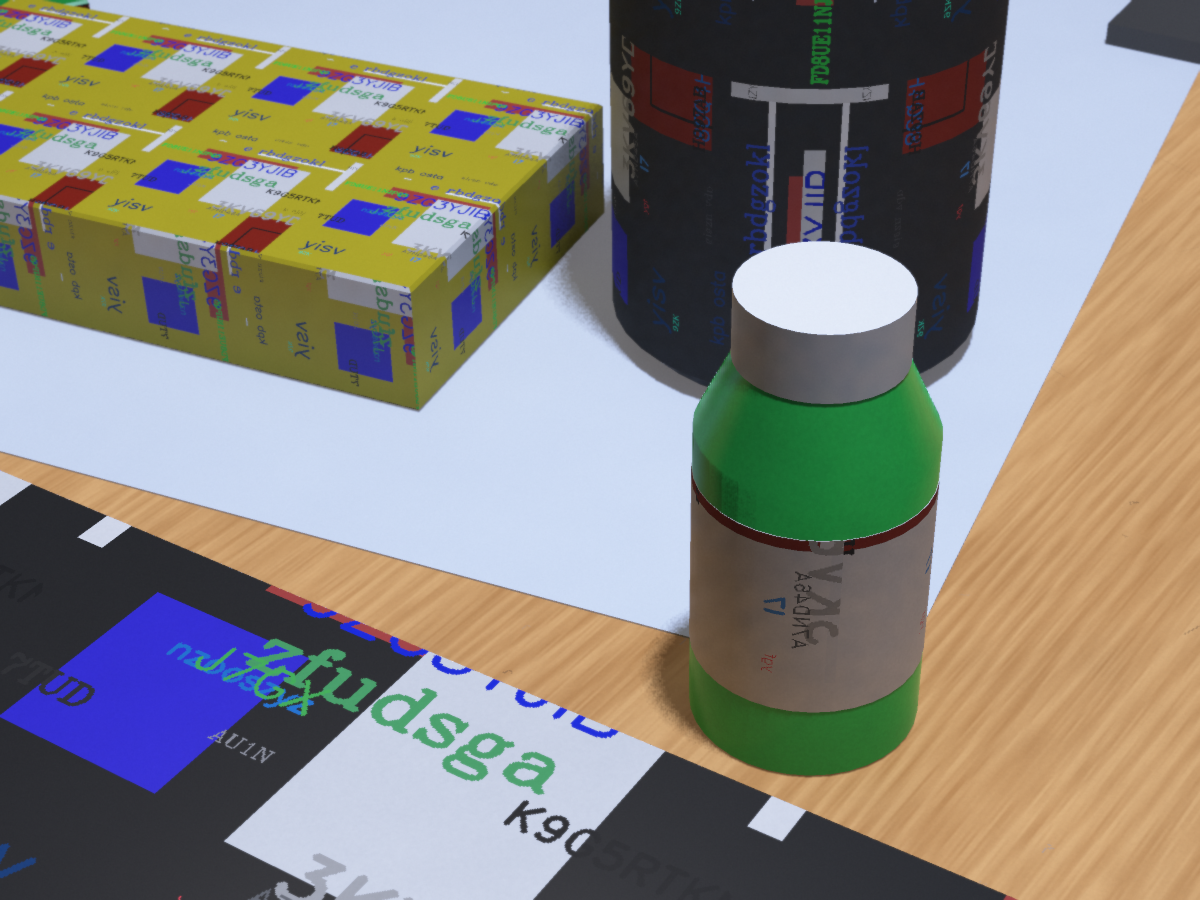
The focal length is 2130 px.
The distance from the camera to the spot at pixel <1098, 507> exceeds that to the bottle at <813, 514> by 9.8 cm.
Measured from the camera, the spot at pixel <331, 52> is 63.8 cm away.
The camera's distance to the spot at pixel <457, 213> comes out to 48.7 cm.
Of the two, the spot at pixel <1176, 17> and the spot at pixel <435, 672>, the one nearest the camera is the spot at pixel <435, 672>.
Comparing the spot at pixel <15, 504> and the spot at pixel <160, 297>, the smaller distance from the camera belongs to the spot at pixel <15, 504>.
